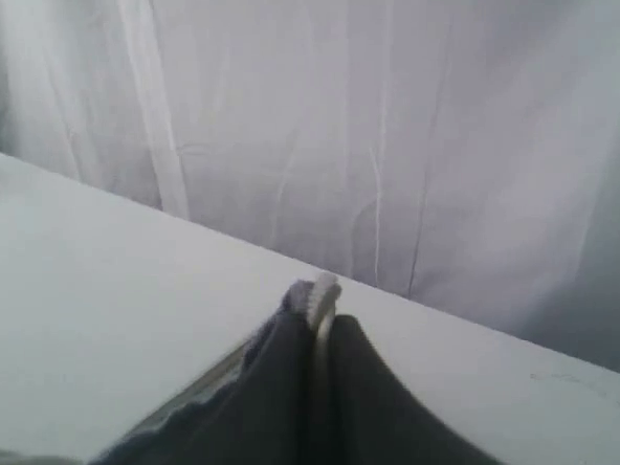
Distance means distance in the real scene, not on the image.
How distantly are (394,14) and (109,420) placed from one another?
0.450m

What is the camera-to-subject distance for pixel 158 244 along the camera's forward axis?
652mm

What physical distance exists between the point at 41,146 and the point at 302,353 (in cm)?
102.4

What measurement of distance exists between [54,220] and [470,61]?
21.85 inches

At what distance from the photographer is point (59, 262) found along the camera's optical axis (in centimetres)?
62.2

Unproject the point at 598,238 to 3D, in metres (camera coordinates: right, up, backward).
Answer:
(0.274, -0.005, -0.495)

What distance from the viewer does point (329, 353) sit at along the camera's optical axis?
10.3 centimetres

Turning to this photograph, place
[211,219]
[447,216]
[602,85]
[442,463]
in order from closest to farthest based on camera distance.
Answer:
[442,463]
[602,85]
[447,216]
[211,219]

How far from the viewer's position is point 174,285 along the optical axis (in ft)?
1.928

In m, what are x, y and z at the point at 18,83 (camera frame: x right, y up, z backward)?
(-0.510, 0.261, -0.903)

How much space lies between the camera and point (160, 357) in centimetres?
50.4

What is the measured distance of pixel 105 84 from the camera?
786 millimetres

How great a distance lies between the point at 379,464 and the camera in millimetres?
64

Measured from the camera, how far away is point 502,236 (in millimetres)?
553

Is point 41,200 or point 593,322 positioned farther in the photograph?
point 41,200

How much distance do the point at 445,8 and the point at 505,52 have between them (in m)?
0.067

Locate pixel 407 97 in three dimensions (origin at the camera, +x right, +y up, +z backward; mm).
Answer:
(101, 139, -532)

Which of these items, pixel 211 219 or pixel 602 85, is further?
pixel 211 219

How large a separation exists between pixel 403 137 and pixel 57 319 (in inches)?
16.30

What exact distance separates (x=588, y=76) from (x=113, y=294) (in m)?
0.511

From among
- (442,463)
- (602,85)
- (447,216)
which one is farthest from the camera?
(447,216)

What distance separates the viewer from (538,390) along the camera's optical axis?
48.1 cm
